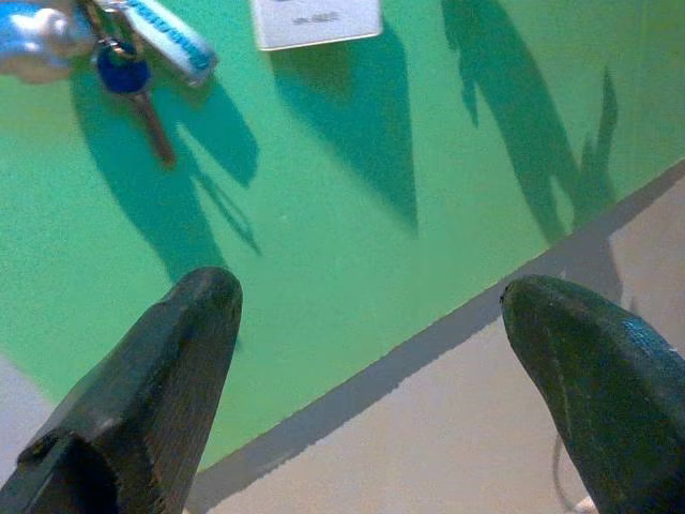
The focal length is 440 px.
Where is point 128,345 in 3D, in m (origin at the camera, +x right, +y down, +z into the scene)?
(-0.034, 0.013, 0.067)

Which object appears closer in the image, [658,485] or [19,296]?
[658,485]

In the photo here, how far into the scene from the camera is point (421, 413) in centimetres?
37.7

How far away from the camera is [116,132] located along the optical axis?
0.17 m

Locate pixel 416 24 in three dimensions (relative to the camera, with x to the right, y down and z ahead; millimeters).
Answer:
(36, -120, 217)

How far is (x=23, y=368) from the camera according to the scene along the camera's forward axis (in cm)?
19.4

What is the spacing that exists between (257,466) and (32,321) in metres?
0.18

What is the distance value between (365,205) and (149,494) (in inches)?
7.76

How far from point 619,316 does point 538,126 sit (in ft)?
0.81

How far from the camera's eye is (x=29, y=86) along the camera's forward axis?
15.4 centimetres

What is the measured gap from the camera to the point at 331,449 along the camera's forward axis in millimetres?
336

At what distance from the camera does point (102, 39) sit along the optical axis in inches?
5.66

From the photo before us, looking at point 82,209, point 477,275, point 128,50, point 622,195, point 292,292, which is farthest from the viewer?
point 622,195

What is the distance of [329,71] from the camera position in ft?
0.67

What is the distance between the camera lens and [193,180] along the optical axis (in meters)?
0.20

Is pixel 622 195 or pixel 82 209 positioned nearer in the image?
pixel 82 209

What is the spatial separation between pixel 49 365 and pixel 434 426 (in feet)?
1.02

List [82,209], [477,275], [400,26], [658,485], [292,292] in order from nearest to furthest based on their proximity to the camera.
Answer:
[658,485], [82,209], [400,26], [292,292], [477,275]

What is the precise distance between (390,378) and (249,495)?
0.433 ft

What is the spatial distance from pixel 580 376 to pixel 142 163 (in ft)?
0.58

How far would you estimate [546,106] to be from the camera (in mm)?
280

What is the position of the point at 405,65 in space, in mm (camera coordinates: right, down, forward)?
(30, -101, 222)
